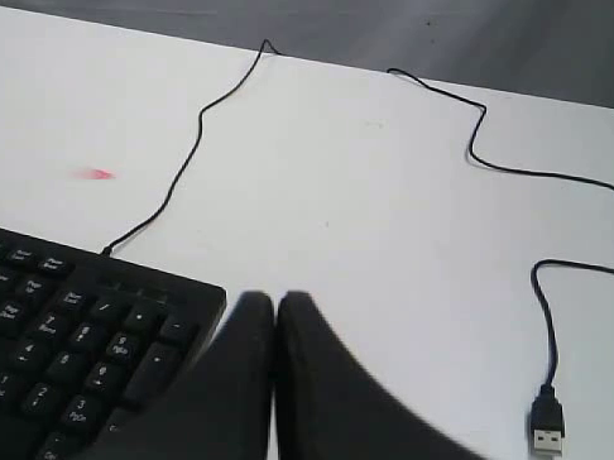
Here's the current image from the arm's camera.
In the pointing direction, the distance still to close between the jaws and the loose USB plug at <547, 420> is 15 centimetres.
Pointing the fingers straight at the loose USB plug at <547, 420> calls for a shift of 14 centimetres to the right and 14 centimetres down.
